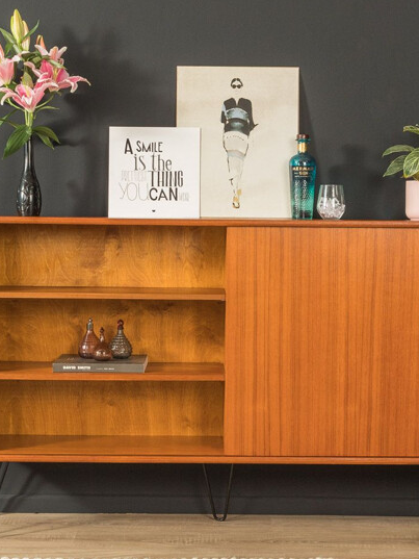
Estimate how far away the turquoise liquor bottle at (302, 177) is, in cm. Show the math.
Opposite edges: (302, 134), (302, 220)
Physical size ~ 34.3 cm
Size in the image = 220 - 134 = 86 px
Focal length ~ 810 px
Distance from the camera = focal length * physical size / size in the image = 810 * 34.3 / 86 = 323.1 cm
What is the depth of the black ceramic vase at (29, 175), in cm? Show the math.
Opposite edges: (28, 140), (28, 217)
Physical size ~ 30.5 cm
Size in the image = 217 - 140 = 77 px
Distance from the camera = focal length * physical size / size in the image = 810 * 30.5 / 77 = 320.8 cm
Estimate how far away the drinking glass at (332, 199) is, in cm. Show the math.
Opposite edges: (330, 184), (331, 219)
Physical size ~ 14.1 cm
Size in the image = sqrt((331 - 330)**2 + (219 - 184)**2) = 35 px
Distance from the camera = focal length * physical size / size in the image = 810 * 14.1 / 35 = 326.3 cm
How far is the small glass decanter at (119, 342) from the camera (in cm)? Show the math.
Opposite edges: (118, 319), (127, 359)
Physical size ~ 16.3 cm
Size in the image = sqrt((127 - 118)**2 + (359 - 319)**2) = 41 px
Distance from the camera = focal length * physical size / size in the image = 810 * 16.3 / 41 = 322.0 cm
